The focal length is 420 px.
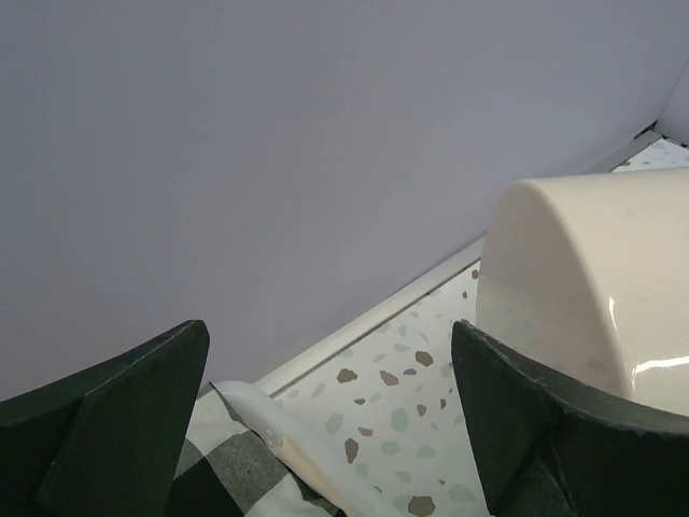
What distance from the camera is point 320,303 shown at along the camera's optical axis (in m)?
0.41

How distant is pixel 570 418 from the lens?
7.1 cm

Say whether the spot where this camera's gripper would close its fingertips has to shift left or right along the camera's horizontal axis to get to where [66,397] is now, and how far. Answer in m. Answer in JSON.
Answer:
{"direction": "left", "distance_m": 0.047}

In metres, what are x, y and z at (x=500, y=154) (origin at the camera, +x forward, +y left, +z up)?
(0.447, -0.159, 0.115)

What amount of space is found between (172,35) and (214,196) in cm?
9.7

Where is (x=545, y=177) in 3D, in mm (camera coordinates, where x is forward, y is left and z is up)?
(547, -254, 111)

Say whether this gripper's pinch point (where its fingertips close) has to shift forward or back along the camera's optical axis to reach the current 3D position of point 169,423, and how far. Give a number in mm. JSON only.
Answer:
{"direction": "back", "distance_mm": 32}

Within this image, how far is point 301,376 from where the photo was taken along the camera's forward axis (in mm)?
415

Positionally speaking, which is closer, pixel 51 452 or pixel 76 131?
pixel 51 452

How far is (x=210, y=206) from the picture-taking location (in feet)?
0.89

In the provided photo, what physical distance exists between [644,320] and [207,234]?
0.25 metres

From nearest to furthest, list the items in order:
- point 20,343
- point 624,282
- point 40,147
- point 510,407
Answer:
point 510,407 < point 624,282 < point 40,147 < point 20,343

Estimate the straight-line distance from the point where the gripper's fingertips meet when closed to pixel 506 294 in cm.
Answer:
12.6

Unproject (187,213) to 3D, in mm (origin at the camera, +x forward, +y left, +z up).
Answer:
(265, 104, 30)

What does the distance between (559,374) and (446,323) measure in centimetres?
34.5

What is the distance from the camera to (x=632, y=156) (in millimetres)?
594

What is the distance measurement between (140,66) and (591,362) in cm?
23.4

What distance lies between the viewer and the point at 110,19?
0.596 ft

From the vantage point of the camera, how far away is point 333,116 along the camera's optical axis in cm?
28.6

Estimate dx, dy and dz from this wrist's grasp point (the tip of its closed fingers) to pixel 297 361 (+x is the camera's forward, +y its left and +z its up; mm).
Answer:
(281, 47, -77)

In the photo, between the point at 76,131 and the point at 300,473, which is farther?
the point at 300,473

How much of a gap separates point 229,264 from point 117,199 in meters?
0.10

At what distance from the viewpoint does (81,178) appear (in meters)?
0.21

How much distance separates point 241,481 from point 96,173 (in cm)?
19.0

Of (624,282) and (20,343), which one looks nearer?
(624,282)

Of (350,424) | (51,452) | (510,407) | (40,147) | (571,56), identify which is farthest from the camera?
(571,56)

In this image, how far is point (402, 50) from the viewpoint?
0.29m
